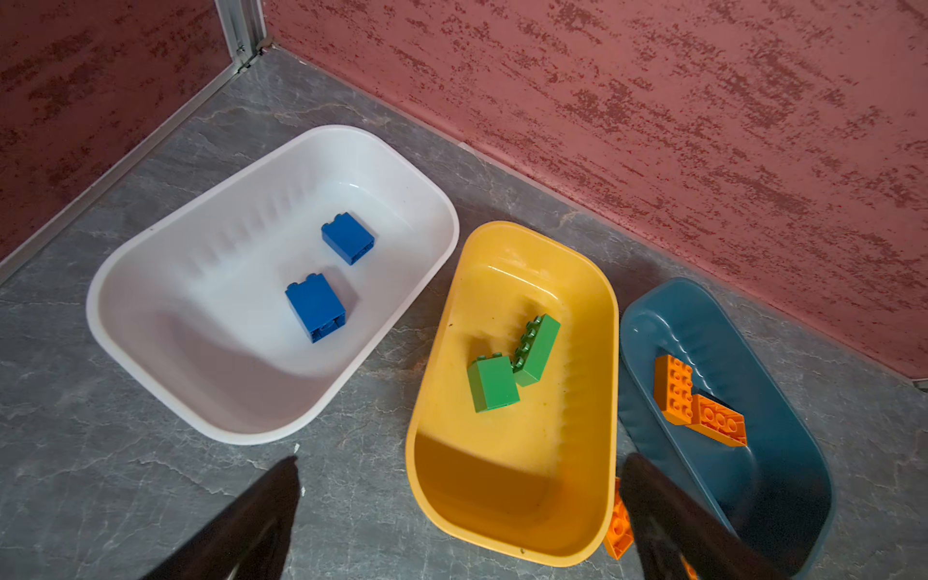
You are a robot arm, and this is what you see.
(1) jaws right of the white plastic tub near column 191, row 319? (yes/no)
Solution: yes
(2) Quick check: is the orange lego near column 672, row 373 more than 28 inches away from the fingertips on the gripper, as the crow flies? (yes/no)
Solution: no
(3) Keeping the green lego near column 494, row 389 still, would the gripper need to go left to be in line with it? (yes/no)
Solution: no
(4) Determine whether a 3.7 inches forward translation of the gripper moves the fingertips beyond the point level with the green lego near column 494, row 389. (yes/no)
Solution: no
